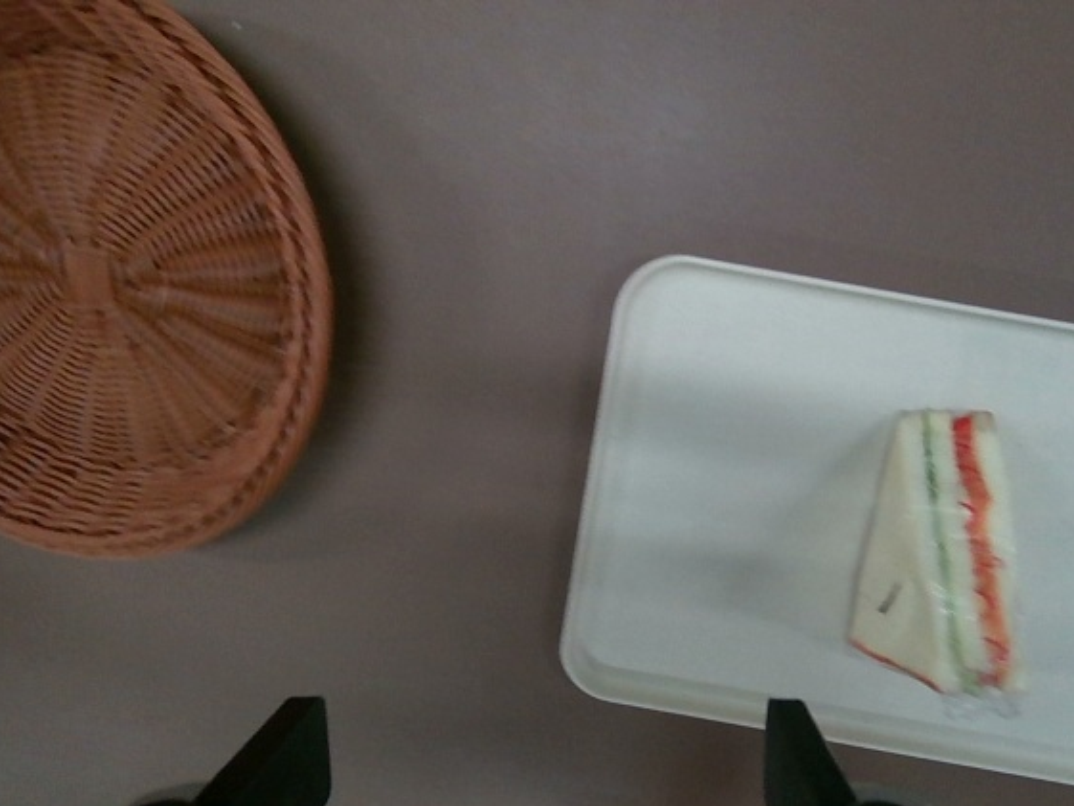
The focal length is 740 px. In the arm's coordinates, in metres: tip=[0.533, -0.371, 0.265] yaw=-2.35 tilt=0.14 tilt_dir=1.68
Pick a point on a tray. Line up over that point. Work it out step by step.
Tray: pixel (716, 481)
Spot straight below the gripper: (623, 437)
Gap right in the image ≈ 0.052 m
Gap up in the image ≈ -0.026 m
Image right, in the arm's axes = (cos(yaw), sin(yaw)) = (cos(-2.35), sin(-2.35)) = (-0.703, -0.711)
Image up, in the arm's axes = (-sin(yaw), cos(yaw)) = (0.711, -0.703)
Move = gap right × image right + gap up × image up = 0.052 × (-0.703, -0.711) + (-0.026) × (0.711, -0.703) = (-0.055, -0.019) m
New position = tip + move = (0.533, -0.371) + (-0.055, -0.019) = (0.478, -0.390) m
Distance to move = √((-0.055)² + (-0.019)²) = 0.058 m
Already lined up (within 0.02 m)? 0.058 ≥ 0.02, so no
